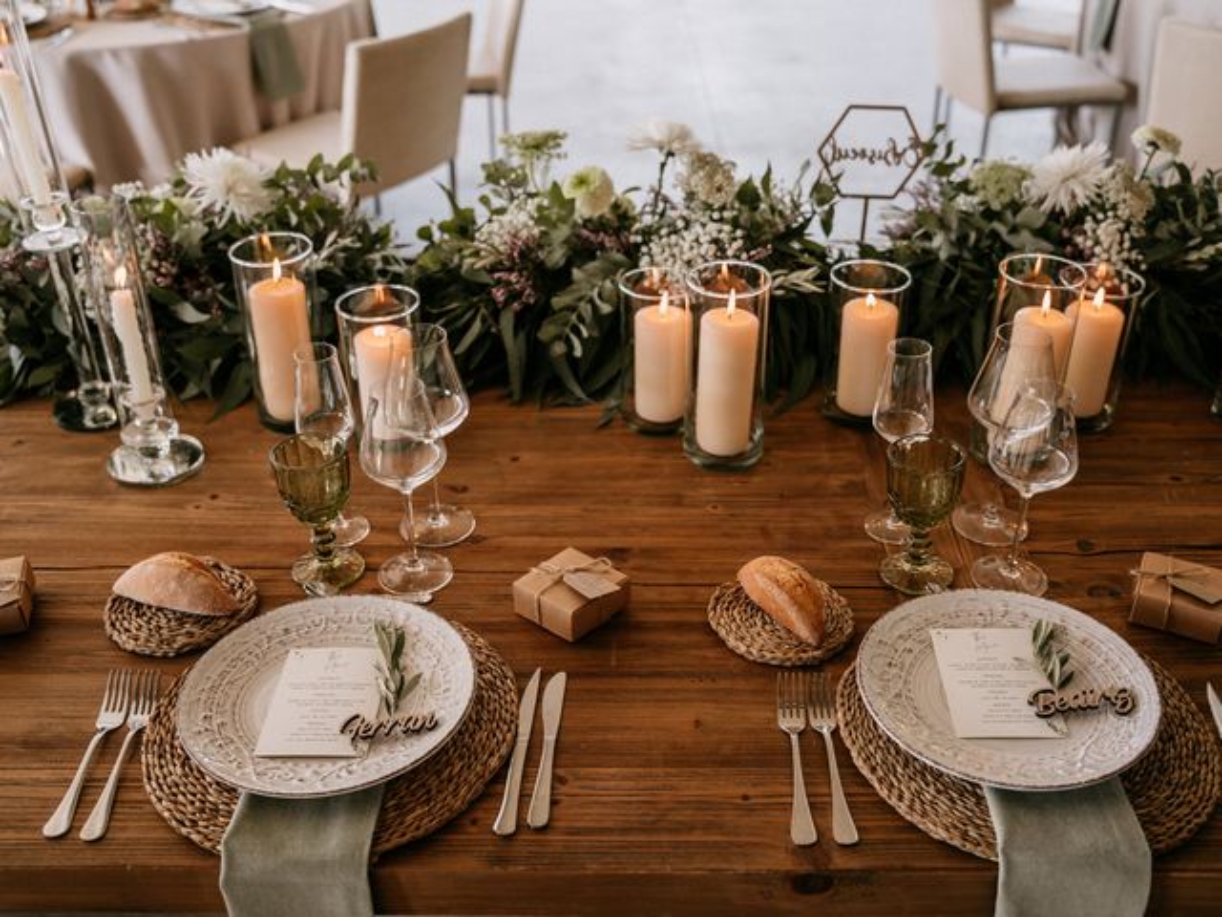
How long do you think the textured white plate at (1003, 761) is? Somewhere around 1 ft.
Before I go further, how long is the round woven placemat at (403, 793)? It measures roughly 1 ft.
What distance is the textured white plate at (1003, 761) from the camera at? Maybe 5 ft.
